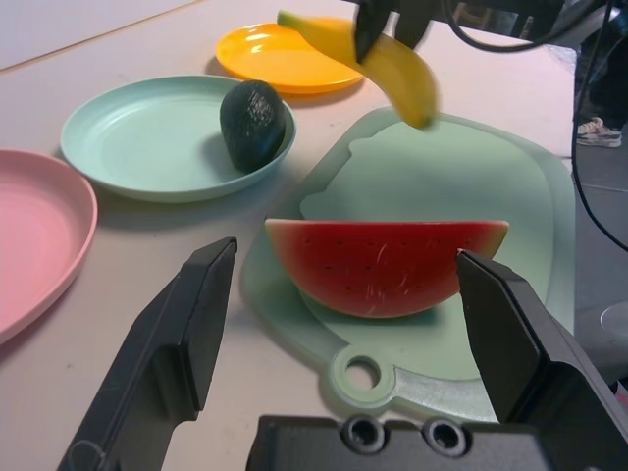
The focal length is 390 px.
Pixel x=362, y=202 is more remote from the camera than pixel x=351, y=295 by 10 cm.
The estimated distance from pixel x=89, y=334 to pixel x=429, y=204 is 27 cm.
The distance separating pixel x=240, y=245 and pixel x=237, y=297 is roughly 5 cm.
